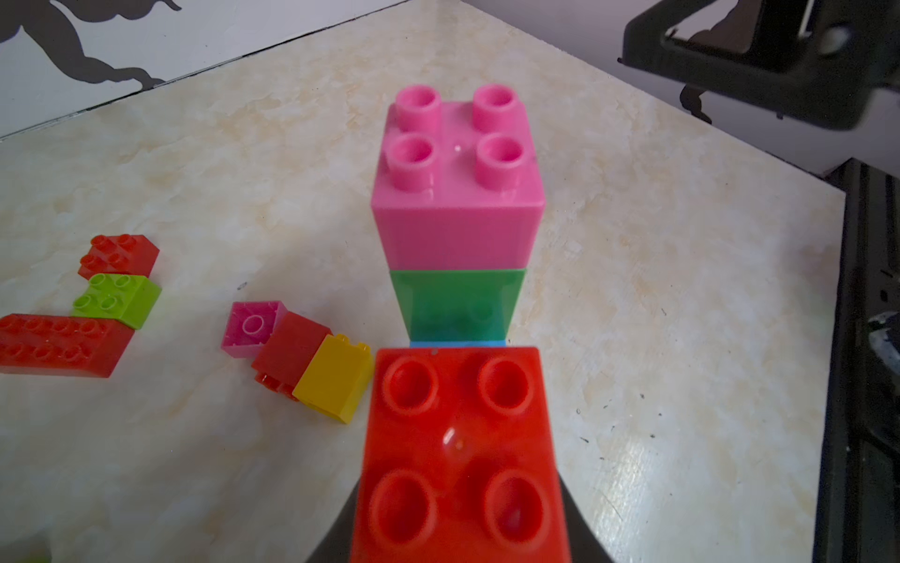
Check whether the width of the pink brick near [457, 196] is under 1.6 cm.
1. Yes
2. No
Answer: 2
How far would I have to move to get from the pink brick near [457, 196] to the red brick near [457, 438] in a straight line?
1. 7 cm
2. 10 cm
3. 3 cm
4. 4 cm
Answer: 4
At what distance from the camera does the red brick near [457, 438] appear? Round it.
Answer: 6 cm
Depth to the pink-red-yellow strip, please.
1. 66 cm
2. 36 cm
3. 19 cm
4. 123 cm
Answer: 3
